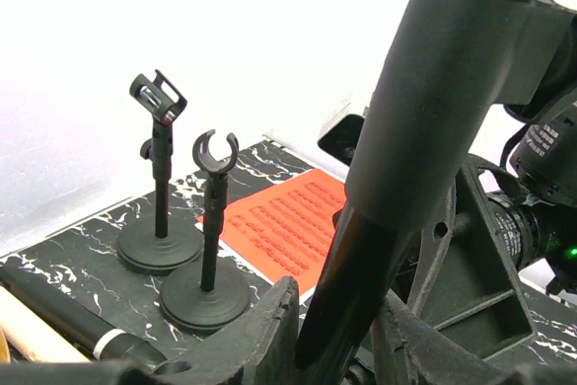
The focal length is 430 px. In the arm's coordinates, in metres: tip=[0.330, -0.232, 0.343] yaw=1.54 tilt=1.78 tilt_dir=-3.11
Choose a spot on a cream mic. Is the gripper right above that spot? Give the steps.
Cream mic: pixel (18, 332)
Spot straight below the gripper: below the picture
Offset right in the picture ≈ -0.243 m
Offset up in the picture ≈ 0.165 m
Picture right, in the arm's axes = (cos(yaw), sin(yaw)) = (cos(1.54), sin(1.54)) = (0.031, 1.000)
Picture up, in the arm's axes = (-sin(yaw), cos(yaw)) = (-1.000, 0.031)
Move = offset right × picture right + offset up × picture up = -0.243 × (0.031, 1.000) + 0.165 × (-1.000, 0.031) = (-0.173, -0.238) m
Target = tip + move = (0.330, -0.232) + (-0.173, -0.238) = (0.157, -0.470) m
Distance to move = √((-0.173)² + (-0.238)²) = 0.294 m
Lined up (within 0.02 m)? 0.294 ≥ 0.02, so no
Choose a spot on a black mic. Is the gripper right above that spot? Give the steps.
Black mic: pixel (78, 327)
Spot straight below the gripper: below the picture
Offset right in the picture ≈ -0.193 m
Offset up in the picture ≈ 0.179 m
Picture right, in the arm's axes = (cos(yaw), sin(yaw)) = (cos(1.54), sin(1.54)) = (0.031, 1.000)
Picture up, in the arm's axes = (-sin(yaw), cos(yaw)) = (-1.000, 0.031)
Move = offset right × picture right + offset up × picture up = -0.193 × (0.031, 1.000) + 0.179 × (-1.000, 0.031) = (-0.185, -0.187) m
Target = tip + move = (0.330, -0.232) + (-0.185, -0.187) = (0.145, -0.419) m
Distance to move = √((-0.185)² + (-0.187)²) = 0.263 m
Lined up (within 0.02 m)? 0.263 ≥ 0.02, so no
